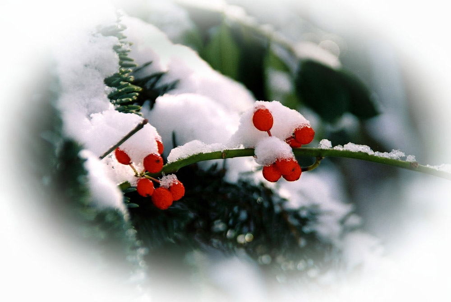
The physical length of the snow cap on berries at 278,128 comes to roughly 2.9 centimeters.
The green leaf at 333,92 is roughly 2.9 centimeters across.
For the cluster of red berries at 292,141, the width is 2.2 centimeters.
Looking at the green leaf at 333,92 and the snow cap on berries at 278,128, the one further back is the green leaf.
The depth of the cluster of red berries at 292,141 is 16.5 centimeters.
